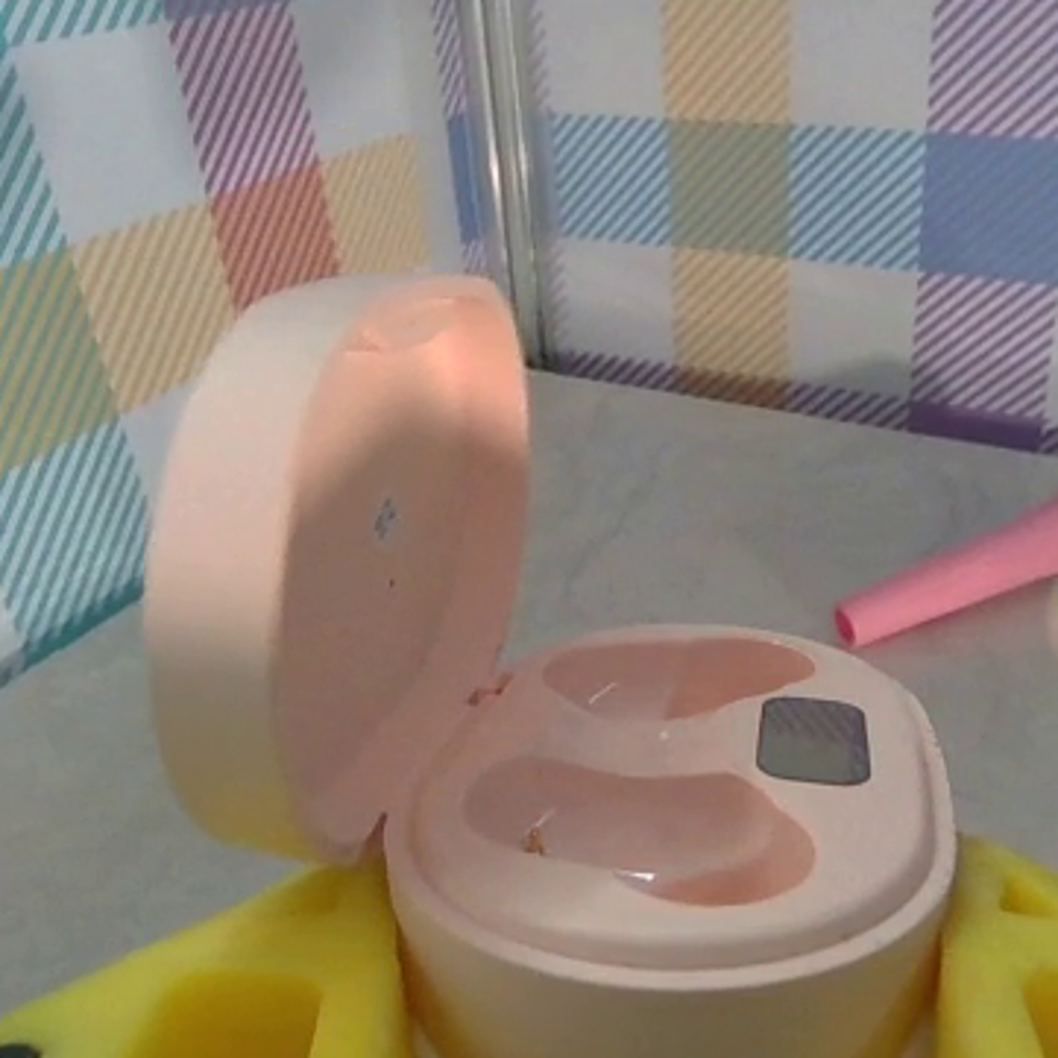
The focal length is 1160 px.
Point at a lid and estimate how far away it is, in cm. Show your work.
Position in the image: (341, 514)
Endpoints: (319, 860), (350, 280)
Span in the image = √((350 - 319)² + (860 - 280)²) = 581 px
Real span ≈ 3.7 cm
Distance = focal length · real span / span in the image = 1160 · 3.7 / 581 = 7.4 cm
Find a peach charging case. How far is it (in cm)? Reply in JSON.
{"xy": [672, 836], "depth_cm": 7.6}
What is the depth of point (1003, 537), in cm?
52.6
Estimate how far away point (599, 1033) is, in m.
0.064
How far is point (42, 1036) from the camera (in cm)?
6.2
